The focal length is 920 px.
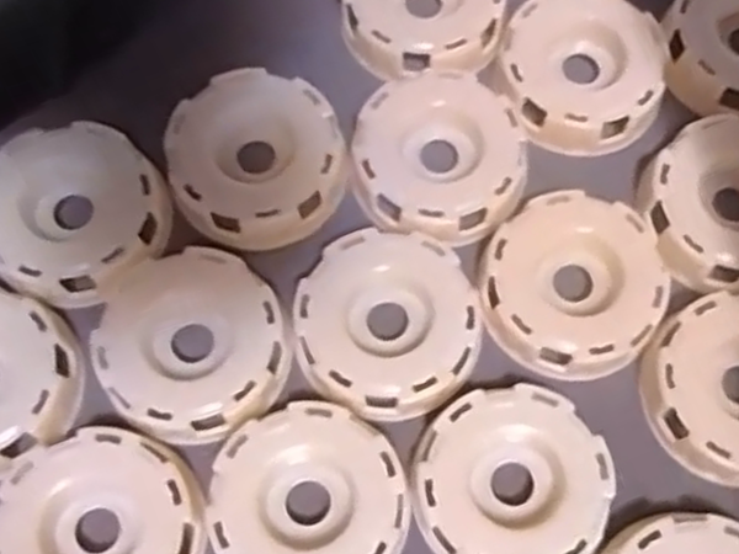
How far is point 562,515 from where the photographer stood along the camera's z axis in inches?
11.62

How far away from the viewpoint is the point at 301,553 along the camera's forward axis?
291mm

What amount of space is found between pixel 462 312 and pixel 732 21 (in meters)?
0.17

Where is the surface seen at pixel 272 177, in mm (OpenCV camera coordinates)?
(-36, -37, 347)

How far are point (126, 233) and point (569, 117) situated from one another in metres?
0.17

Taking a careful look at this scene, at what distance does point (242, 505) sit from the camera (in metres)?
0.30

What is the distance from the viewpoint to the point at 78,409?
12.93 inches

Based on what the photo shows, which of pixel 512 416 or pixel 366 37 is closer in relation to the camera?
pixel 512 416

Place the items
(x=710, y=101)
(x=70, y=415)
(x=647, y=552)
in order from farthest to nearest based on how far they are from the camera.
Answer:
(x=710, y=101) > (x=70, y=415) > (x=647, y=552)

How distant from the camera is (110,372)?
1.034ft

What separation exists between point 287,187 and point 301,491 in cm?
10.9

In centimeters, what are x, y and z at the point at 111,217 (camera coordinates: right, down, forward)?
(-9.3, -2.1, 33.7)

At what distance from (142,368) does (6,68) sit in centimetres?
17.9

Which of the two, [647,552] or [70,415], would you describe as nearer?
[647,552]

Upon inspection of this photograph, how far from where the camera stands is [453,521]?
0.29 m

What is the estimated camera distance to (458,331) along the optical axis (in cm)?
31.8

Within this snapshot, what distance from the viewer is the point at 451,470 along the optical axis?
30.0 cm

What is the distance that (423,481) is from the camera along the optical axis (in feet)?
0.98

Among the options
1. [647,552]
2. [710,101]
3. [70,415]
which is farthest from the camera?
[710,101]

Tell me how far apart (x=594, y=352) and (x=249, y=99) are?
15.9 centimetres

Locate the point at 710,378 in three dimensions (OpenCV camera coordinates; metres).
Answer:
(0.119, 0.035, 0.314)

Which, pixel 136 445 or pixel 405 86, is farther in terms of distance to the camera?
pixel 405 86

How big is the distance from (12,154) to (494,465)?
0.21 metres
